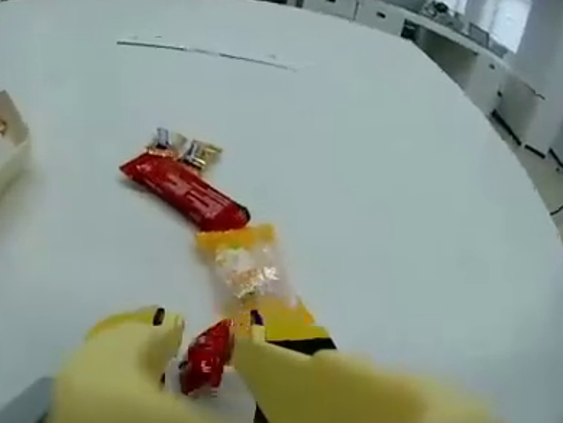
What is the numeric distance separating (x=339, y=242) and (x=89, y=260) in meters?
0.17

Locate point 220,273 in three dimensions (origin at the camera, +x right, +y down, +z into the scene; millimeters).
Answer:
(-33, 35, 169)

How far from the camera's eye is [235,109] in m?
0.30

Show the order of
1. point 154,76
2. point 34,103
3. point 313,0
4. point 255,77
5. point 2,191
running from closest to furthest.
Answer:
point 2,191, point 34,103, point 154,76, point 255,77, point 313,0

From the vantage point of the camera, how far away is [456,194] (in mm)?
298

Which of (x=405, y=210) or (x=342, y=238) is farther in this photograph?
(x=405, y=210)

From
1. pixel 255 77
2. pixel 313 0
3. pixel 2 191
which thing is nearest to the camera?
pixel 2 191

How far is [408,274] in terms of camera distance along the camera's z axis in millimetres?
212

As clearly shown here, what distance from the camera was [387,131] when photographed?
1.155ft

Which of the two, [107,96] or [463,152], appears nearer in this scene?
[107,96]

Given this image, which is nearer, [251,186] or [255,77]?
[251,186]

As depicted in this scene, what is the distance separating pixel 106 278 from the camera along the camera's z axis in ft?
0.50

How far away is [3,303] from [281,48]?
0.53 m

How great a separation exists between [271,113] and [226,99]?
0.05 metres

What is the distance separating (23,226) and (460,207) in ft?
1.26

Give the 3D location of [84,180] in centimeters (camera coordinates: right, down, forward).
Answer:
(-14.5, -2.1, 19.3)

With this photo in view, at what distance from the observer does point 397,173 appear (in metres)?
0.29

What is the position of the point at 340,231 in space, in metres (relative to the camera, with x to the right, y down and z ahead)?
(0.044, 0.015, 0.224)

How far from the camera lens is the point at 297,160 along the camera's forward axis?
26.8cm

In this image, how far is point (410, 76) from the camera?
56.1 centimetres

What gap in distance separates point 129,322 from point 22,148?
16.6cm

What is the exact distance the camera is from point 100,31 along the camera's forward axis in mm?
421

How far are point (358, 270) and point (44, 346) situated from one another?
19.6 cm
